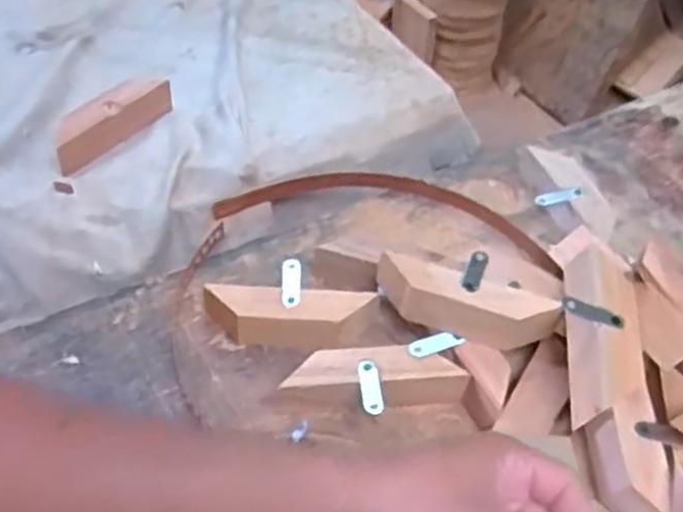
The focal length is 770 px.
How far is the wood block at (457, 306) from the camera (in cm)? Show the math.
Opposite edges: (376, 279), (553, 331)
Physical size ≈ 16.0 cm
Size in the image = √((553 − 376)² + (331 − 279)²) = 184 px
Depth = focal length × physical size / size in the image = 770 × 16.0 / 184 = 67.0 cm
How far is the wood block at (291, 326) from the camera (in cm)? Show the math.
Opposite edges: (203, 304), (373, 314)
Physical size ≈ 15.6 cm
Size in the image = √((373 − 203)² + (314 − 304)²) = 170 px
Depth = focal length × physical size / size in the image = 770 × 15.6 / 170 = 70.7 cm
